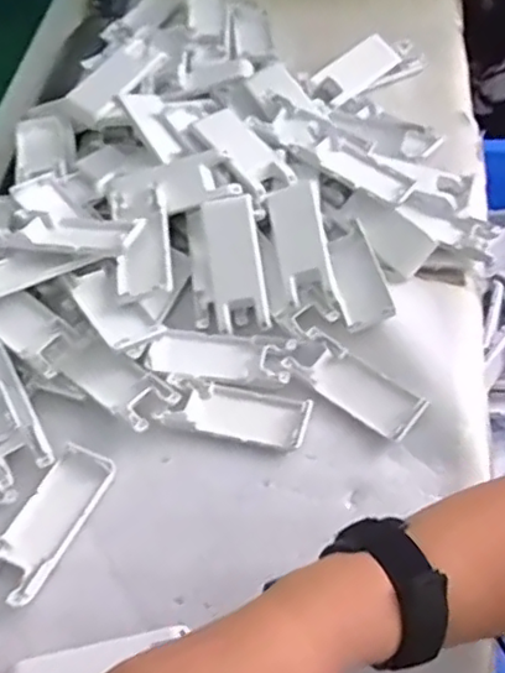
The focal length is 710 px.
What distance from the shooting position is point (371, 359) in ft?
1.672

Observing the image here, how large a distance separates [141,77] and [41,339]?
0.905ft

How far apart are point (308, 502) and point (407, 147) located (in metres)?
0.335

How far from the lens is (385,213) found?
1.834 ft

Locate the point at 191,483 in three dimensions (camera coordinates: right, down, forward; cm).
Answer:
(-4.1, 9.9, 47.7)

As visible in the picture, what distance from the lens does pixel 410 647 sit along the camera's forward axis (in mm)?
285

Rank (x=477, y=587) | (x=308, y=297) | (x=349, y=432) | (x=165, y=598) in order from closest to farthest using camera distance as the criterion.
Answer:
(x=477, y=587)
(x=165, y=598)
(x=349, y=432)
(x=308, y=297)

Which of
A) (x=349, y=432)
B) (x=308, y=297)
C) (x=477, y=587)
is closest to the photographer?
(x=477, y=587)

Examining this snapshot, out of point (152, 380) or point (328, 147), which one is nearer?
point (152, 380)

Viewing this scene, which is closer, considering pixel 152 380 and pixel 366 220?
pixel 152 380

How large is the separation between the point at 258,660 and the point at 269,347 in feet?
0.964

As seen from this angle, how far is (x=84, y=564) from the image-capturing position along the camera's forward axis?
0.446m

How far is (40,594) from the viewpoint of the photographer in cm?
43.1

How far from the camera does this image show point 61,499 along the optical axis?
46.9 cm

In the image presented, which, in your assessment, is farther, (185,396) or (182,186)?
(182,186)

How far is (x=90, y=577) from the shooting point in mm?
442

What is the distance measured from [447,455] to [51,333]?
0.291 m

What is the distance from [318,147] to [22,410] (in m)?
0.304

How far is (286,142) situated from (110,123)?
162mm

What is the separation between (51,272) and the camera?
1.780 ft

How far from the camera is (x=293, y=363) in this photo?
20.28 inches

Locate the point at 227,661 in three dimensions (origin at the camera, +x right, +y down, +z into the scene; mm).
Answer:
(-9, 119, 252)

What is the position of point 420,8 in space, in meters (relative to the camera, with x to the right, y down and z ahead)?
(0.170, -0.327, 0.735)
